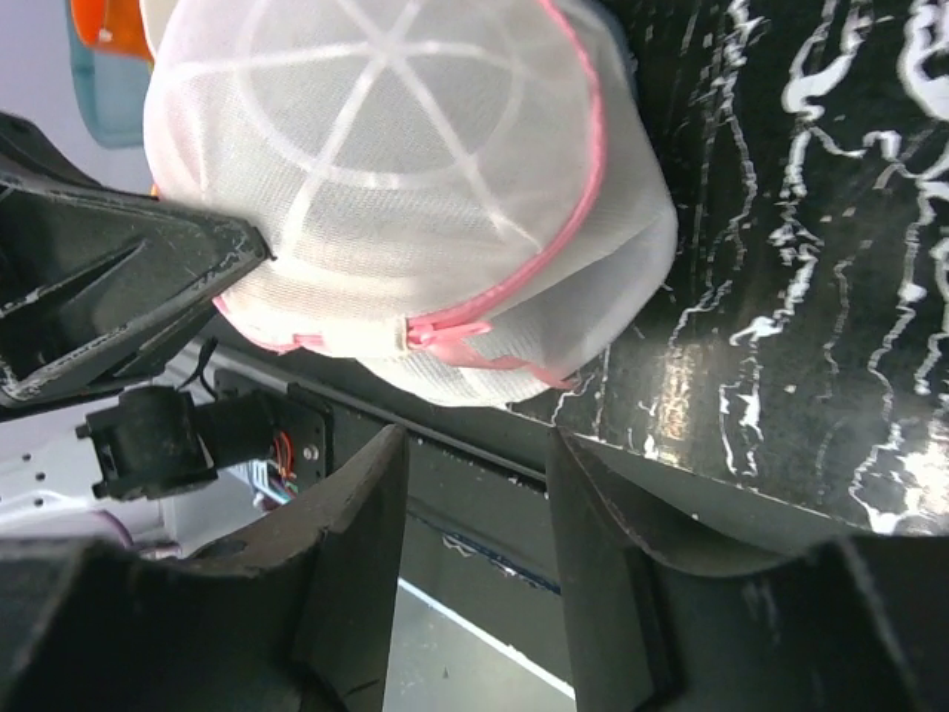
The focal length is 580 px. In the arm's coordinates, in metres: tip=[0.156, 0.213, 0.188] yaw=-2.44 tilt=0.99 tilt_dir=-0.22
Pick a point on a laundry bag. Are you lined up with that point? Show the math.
Laundry bag: at (439, 162)
Going straight down, the gripper lands at: (724, 363)
Error right in the picture: about -0.030 m
Error up in the picture: about 0.075 m
Picture right, in the arm's axes = (cos(yaw), sin(yaw)) = (cos(-2.44), sin(-2.44)) = (-0.764, -0.645)
Picture up, in the arm's axes = (-sin(yaw), cos(yaw)) = (0.645, -0.764)
Move = error right * picture right + error up * picture up = -0.030 * (-0.764, -0.645) + 0.075 * (0.645, -0.764) = (0.071, -0.038) m
Goal = tip + move = (0.156, 0.213) + (0.071, -0.038) = (0.227, 0.175) m
Length of the move = sqrt(0.071^2 + (-0.038)^2) = 0.081 m
Lined up (within 0.02 m)? 0.081 >= 0.02, so no
